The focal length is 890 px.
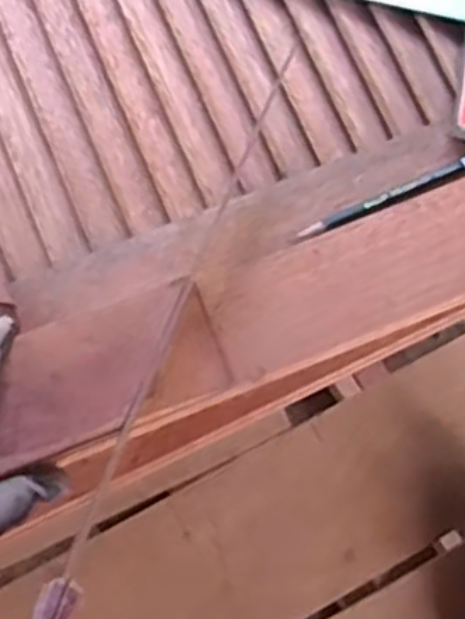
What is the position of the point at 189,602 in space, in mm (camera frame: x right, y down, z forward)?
(-48, 327, 979)

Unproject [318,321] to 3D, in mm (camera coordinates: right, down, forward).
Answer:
(49, 7, 511)

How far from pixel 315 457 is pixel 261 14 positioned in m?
0.58

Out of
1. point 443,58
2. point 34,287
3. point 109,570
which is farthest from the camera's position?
point 109,570

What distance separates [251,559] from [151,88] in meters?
0.61

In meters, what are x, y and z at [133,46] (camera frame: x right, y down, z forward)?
(-0.064, -0.170, 0.572)

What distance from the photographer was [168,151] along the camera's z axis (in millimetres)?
555

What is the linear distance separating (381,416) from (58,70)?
24.56 inches

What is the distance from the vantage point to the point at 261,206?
21.14 inches

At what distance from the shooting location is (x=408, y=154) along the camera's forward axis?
0.56m

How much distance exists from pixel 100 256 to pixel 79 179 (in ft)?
0.19

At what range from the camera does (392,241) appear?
1.731 ft

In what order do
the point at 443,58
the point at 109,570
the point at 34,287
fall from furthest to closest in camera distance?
the point at 109,570 → the point at 443,58 → the point at 34,287

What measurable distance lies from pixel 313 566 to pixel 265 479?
4.31 inches

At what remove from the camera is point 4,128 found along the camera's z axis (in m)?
0.55

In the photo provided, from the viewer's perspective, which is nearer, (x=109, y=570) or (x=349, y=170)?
(x=349, y=170)

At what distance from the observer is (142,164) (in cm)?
55.3

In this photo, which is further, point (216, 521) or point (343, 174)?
point (216, 521)

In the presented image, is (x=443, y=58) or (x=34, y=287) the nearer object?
(x=34, y=287)

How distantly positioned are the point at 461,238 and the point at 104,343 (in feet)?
0.72

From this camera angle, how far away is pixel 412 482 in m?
1.03

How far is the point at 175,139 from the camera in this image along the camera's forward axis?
1.826ft

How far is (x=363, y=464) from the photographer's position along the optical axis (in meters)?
1.03
